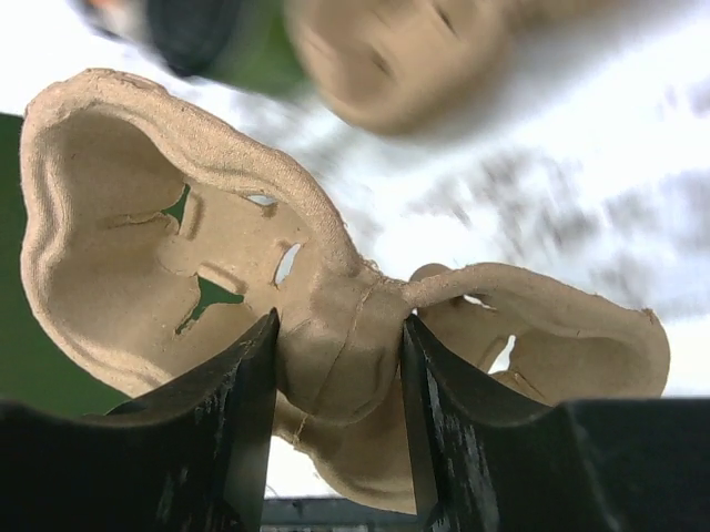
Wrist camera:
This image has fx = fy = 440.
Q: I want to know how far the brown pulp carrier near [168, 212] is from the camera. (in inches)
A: About 6.3 inches
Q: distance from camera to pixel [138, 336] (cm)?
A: About 15.1 centimetres
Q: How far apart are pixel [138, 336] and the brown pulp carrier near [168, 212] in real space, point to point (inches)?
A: About 1.8 inches
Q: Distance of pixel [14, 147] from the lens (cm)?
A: About 23.6 centimetres
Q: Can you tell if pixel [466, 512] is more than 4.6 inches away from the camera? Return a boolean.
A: False
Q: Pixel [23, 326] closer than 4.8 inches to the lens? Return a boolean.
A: False
